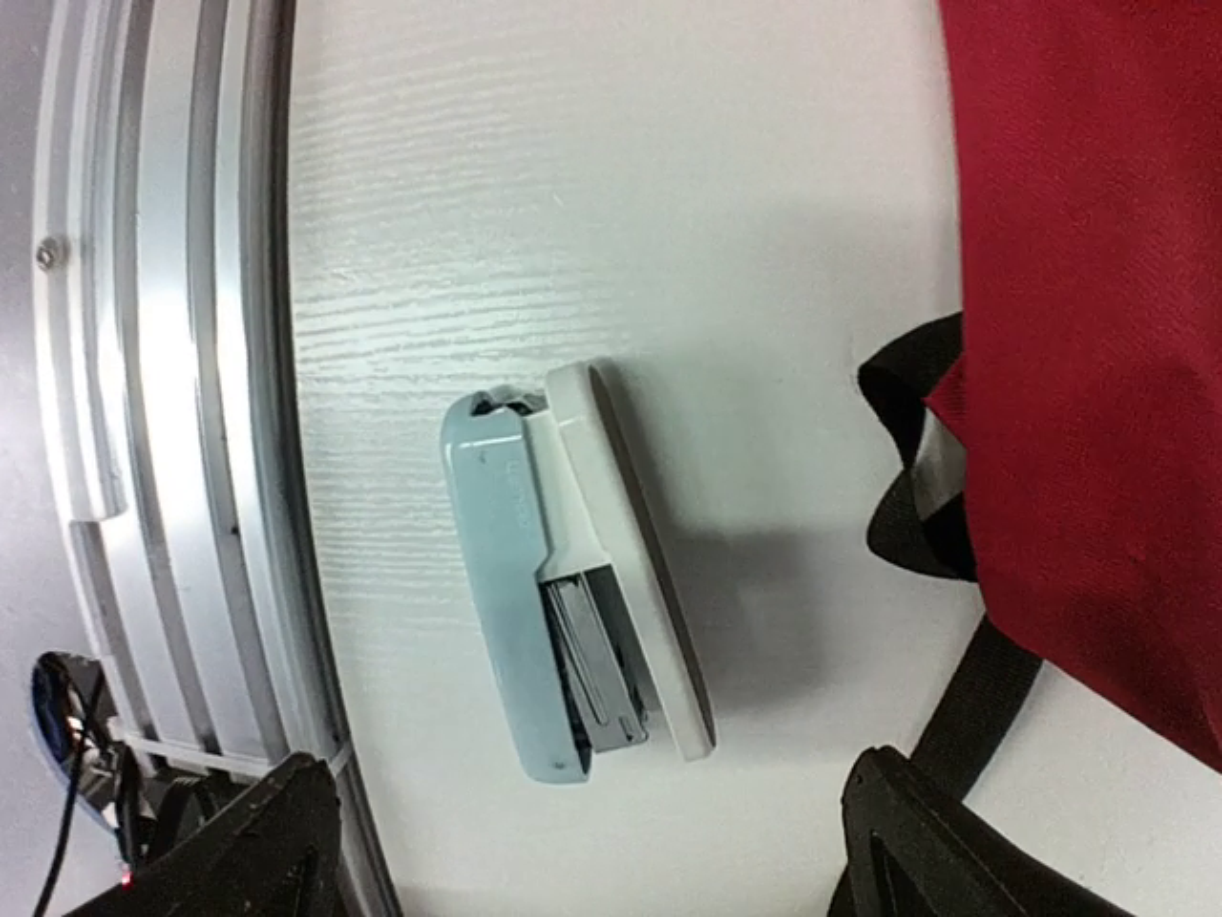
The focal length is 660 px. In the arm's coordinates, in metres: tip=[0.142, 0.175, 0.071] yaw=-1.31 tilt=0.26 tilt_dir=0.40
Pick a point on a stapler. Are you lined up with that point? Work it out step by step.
Stapler: pixel (566, 568)
Going straight down, the gripper lands at: (615, 633)
Gap right in the picture ~ -0.011 m
Gap up in the picture ~ 0.016 m
Picture right, in the arm's axes = (cos(yaw), sin(yaw)) = (cos(-1.31), sin(-1.31)) = (0.258, -0.966)
Picture up, in the arm's axes = (-sin(yaw), cos(yaw)) = (0.966, 0.258)
Move = gap right * picture right + gap up * picture up = -0.011 * (0.258, -0.966) + 0.016 * (0.966, 0.258) = (0.013, 0.015) m
Target = tip + move = (0.142, 0.175) + (0.013, 0.015) = (0.155, 0.190) m
Length of the move = sqrt(0.013**2 + 0.015**2) = 0.01985 m
Lined up (within 0.02 m)? 0.01985 < 0.02, so yes
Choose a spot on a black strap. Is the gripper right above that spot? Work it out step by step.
Black strap: pixel (995, 677)
Going straight down, the gripper lands at: (615, 633)
Gap right in the picture ~ 0.110 m
Gap up in the picture ~ -0.025 m
Picture right, in the arm's axes = (cos(yaw), sin(yaw)) = (cos(-1.31), sin(-1.31)) = (0.258, -0.966)
Picture up, in the arm's axes = (-sin(yaw), cos(yaw)) = (0.966, 0.258)
Move = gap right * picture right + gap up * picture up = 0.110 * (0.258, -0.966) + (-0.025) * (0.966, 0.258) = (0.004, -0.113) m
Target = tip + move = (0.142, 0.175) + (0.004, -0.113) = (0.146, 0.062) m
Length of the move = sqrt(0.004**2 + (-0.113)**2) = 0.113 m
Lined up (within 0.02 m)? 0.113 >= 0.02, so no
